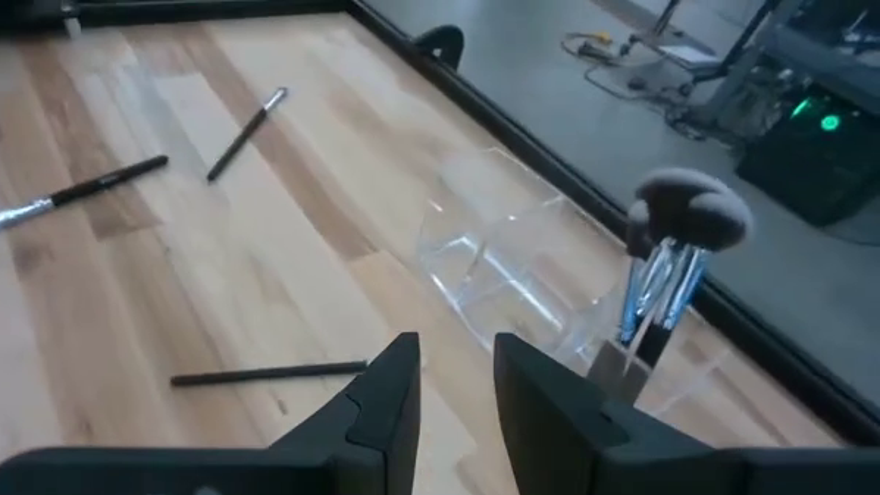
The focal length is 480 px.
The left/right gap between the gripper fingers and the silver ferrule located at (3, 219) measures 10 inches left.
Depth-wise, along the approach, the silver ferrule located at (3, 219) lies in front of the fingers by 7 inches.
